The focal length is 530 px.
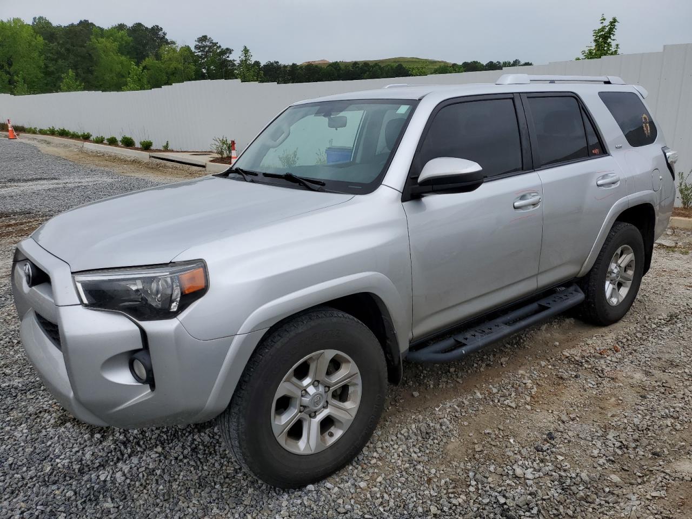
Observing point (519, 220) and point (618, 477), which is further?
point (519, 220)

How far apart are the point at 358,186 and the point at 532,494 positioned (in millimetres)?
1774

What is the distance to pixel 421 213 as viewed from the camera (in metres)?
2.84

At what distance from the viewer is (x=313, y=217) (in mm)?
2527

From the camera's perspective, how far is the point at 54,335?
94.3 inches

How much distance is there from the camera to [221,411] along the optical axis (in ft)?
7.39

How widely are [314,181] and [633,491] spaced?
2.27m

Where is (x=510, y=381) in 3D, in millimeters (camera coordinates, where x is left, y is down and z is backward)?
(-1129, 842, -3668)

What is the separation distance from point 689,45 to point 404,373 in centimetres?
770

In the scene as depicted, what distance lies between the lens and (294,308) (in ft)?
7.63

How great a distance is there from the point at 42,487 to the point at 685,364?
4140mm

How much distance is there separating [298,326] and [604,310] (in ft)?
9.92

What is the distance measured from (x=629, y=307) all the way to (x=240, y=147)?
48.3 feet

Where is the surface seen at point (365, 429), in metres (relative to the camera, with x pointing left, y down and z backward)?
(-0.10, 0.88, -2.77)

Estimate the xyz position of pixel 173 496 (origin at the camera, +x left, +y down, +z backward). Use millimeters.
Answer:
(846, 1161, -2611)

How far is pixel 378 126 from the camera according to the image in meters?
3.19

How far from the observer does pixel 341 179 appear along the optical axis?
297 cm

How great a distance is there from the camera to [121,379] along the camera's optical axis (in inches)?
83.3

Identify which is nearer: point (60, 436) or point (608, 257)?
point (60, 436)

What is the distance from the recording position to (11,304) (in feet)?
16.5

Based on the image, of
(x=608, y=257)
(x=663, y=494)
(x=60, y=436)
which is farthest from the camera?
(x=608, y=257)

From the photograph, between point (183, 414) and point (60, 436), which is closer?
point (183, 414)

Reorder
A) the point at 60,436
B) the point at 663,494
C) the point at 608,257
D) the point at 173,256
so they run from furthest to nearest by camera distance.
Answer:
the point at 608,257
the point at 60,436
the point at 663,494
the point at 173,256
